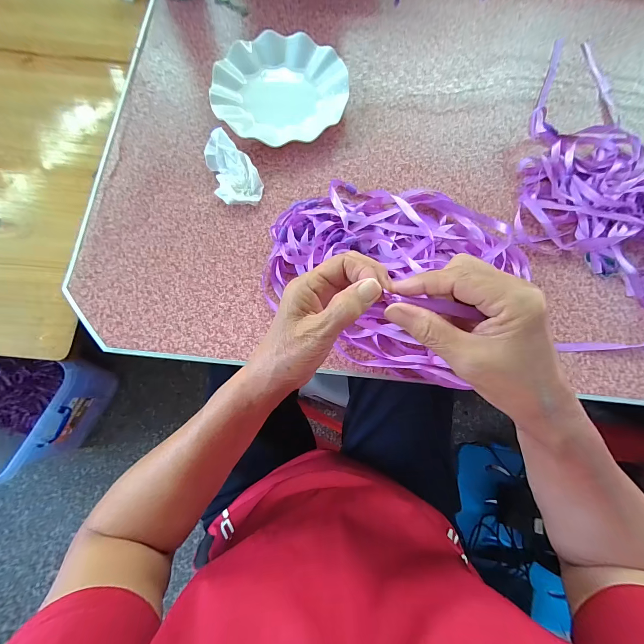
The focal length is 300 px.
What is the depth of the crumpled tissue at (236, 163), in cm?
39.2
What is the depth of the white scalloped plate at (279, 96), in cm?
42.8
